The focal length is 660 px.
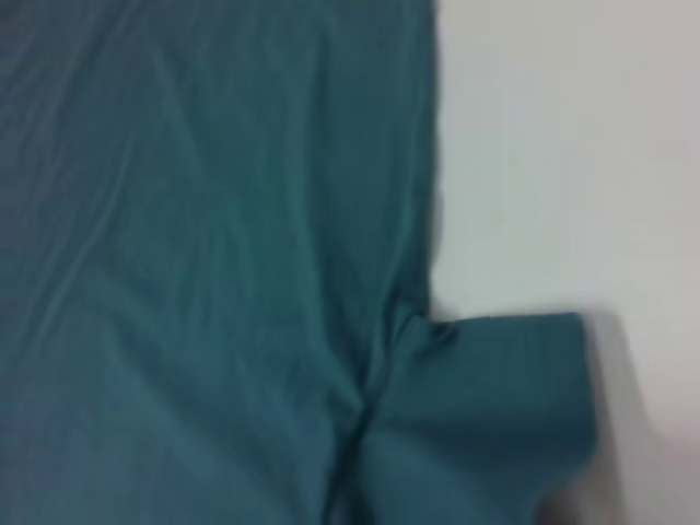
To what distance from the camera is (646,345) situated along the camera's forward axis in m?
0.245

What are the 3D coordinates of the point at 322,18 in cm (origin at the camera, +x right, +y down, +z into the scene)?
(-2.1, -15.2, 41.0)

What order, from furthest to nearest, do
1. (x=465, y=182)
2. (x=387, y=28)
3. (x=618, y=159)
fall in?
1. (x=387, y=28)
2. (x=465, y=182)
3. (x=618, y=159)

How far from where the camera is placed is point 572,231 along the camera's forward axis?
27.4 centimetres

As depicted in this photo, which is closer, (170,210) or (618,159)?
(618,159)

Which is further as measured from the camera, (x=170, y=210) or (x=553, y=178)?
(x=170, y=210)

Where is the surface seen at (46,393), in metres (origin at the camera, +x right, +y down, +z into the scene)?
(-0.210, 0.087, 0.454)

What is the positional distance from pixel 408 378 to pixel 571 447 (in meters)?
0.076

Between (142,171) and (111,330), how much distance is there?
116 mm

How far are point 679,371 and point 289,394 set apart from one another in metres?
0.175

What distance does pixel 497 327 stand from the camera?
0.921 feet

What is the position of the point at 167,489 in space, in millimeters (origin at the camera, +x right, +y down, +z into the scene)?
(-101, 121, 359)

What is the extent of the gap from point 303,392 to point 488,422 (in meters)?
0.096

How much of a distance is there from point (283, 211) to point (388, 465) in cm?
15.5

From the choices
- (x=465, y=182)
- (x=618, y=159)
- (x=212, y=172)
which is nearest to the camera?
(x=618, y=159)

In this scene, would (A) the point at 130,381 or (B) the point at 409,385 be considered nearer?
(B) the point at 409,385

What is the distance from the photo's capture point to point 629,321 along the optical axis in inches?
9.88

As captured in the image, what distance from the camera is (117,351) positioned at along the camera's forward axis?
42.3 cm

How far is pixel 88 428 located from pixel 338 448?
0.196m

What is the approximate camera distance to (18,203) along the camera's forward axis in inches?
22.20

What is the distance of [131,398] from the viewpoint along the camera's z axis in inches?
15.73

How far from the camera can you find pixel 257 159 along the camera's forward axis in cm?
40.1

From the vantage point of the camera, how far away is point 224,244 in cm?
39.5
